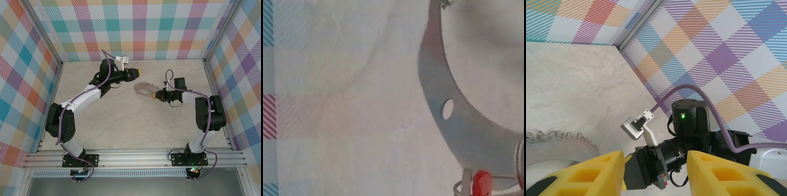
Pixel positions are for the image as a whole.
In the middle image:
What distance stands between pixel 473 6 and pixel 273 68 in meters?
0.647

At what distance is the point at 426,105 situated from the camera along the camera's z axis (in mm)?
239

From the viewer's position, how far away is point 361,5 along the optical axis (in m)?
0.342

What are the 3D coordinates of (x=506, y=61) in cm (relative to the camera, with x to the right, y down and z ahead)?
(5.2, -1.7, 17.3)

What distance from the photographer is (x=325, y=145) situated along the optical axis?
1.460ft

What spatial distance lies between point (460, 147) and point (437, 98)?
0.120 ft

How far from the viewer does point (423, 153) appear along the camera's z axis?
0.795ft

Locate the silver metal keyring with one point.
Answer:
[521, 176]

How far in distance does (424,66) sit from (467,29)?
0.047 metres

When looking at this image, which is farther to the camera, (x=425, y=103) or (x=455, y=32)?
(x=425, y=103)

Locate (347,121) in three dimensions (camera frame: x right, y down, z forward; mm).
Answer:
(-42, 22, 374)

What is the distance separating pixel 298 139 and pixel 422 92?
0.364m

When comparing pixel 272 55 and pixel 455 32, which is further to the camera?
pixel 272 55

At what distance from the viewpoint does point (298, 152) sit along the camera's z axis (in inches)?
22.48

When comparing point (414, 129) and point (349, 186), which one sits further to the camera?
point (349, 186)

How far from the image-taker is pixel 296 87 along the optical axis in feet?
1.857

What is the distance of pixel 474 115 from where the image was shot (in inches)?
7.65

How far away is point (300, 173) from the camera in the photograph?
0.562 m
